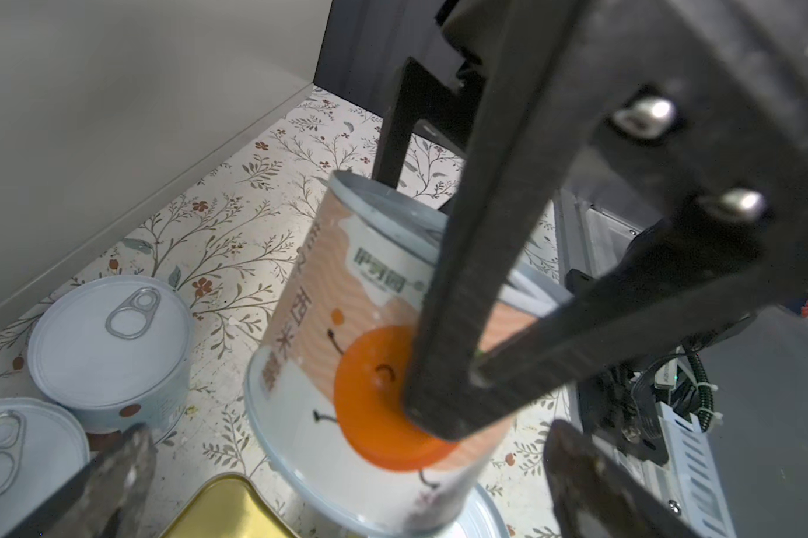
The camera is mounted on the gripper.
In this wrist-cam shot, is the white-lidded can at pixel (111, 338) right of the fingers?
no

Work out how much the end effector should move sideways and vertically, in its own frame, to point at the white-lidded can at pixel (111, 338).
left: 0.122 metres; down: 0.057 metres

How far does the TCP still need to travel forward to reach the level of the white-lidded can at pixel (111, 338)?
0.098 metres

